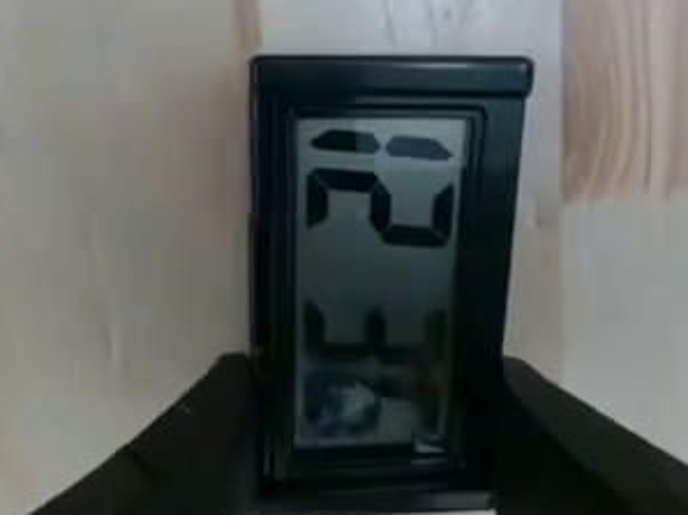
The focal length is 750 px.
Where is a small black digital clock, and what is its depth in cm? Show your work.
Pixel: (393, 190)
Opposite edges: (384, 513), (391, 58)
Apparent size = √((391 − 384)² + (513 − 58)²) = 455 px
Real size ≈ 6.1 cm
Depth = focal length × real size ÷ apparent size = 750 × 6.1 ÷ 455 = 10.1 cm
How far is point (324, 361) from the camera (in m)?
0.102
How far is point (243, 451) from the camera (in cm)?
8.5
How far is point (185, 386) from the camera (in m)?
0.118
